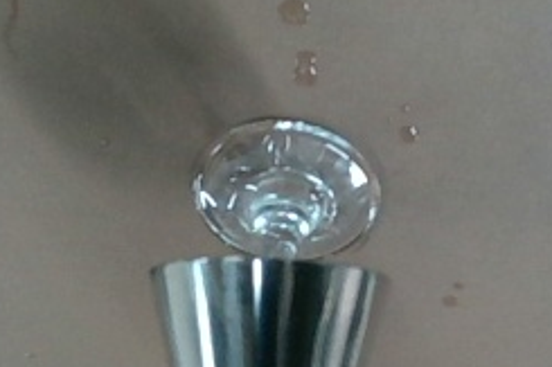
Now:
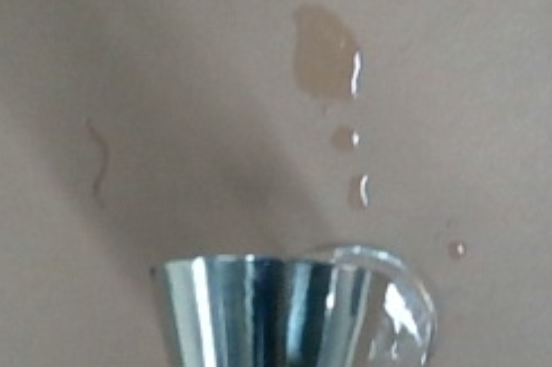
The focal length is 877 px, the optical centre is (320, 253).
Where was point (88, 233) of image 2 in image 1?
[1, 81]
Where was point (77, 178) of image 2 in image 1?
out of view
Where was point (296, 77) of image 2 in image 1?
out of view
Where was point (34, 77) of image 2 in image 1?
out of view
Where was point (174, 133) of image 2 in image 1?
out of view
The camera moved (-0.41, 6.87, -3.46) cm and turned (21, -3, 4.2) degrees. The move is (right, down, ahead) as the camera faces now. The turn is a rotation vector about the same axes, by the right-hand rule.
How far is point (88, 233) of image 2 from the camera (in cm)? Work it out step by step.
In image 1: (1, 81)
Lens distortion: small
Without the rotation = (1, 81) rotated by (-21, 3, -4.2) degrees = (53, 428)
Disparity in y = 428 − 233 = 195 px
Pixels from centre = 428 − 253 = 175 px
Depth = (focal length × move down − pixels from centre × move ahead) ÷ disparity = (877 × 6.87 − 175 × (-3.46)) ÷ 195 = (6024.99 − (-605.5)) ÷ 195 = 6630.49 ÷ 195 = 34.0 cm
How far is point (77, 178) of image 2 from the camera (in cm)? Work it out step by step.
In image 1: out of view, so can't triangulate
Estimated depth ≈ 33.1 cm
